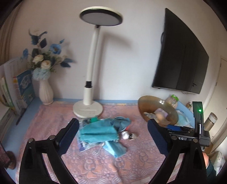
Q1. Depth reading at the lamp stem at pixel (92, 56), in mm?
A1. 363

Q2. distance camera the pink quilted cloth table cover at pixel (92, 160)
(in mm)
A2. 222

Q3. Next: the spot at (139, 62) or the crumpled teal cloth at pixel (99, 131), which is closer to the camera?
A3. crumpled teal cloth at pixel (99, 131)

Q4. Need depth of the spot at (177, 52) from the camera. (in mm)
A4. 388

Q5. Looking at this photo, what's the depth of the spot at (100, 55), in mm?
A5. 431

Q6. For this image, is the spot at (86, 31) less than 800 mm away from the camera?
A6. Yes

